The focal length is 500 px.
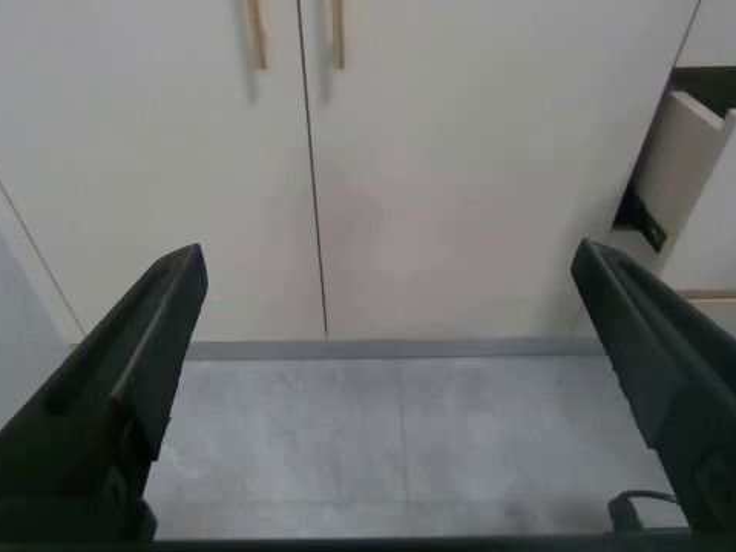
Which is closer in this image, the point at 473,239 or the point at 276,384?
the point at 473,239

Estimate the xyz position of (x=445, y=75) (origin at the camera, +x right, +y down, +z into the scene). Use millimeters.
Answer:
(89, -229, 567)

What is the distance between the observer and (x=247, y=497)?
787mm

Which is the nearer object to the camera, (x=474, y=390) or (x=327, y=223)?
(x=327, y=223)

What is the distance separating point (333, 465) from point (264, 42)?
2.118 ft

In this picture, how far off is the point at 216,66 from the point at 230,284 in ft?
1.104

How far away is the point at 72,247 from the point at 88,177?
13.1 centimetres

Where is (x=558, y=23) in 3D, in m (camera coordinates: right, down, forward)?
(0.206, -0.272, 0.533)

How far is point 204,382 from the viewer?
93.5 centimetres

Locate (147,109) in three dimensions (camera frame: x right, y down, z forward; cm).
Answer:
(-25.8, -19.6, 57.3)

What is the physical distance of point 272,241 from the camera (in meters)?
0.719

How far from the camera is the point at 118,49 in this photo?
0.526 meters

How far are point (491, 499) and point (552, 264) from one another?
38.7 centimetres

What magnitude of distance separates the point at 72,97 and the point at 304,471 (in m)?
0.636

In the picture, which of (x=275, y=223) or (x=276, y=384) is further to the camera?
(x=276, y=384)

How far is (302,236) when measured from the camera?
0.716 meters

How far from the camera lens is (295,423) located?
87.9cm

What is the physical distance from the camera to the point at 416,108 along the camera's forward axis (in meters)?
0.591

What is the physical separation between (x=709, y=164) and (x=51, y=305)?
0.928m

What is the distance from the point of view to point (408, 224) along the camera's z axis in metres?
0.711

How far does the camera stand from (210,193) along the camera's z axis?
2.152 feet
